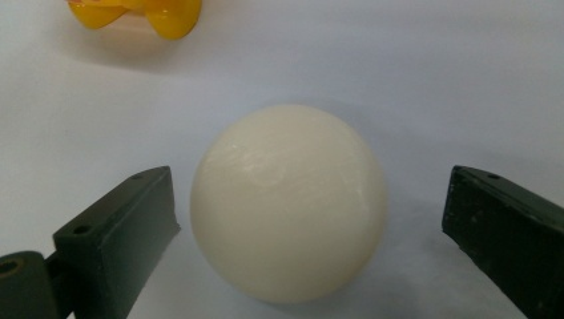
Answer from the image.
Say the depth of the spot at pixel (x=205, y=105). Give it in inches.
6.0 inches
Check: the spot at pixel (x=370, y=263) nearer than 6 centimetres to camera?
no
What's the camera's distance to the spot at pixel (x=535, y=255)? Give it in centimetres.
6.2 centimetres
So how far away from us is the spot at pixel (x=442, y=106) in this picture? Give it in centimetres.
12.6 centimetres
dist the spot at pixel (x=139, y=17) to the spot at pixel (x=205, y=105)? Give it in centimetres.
8.4 centimetres
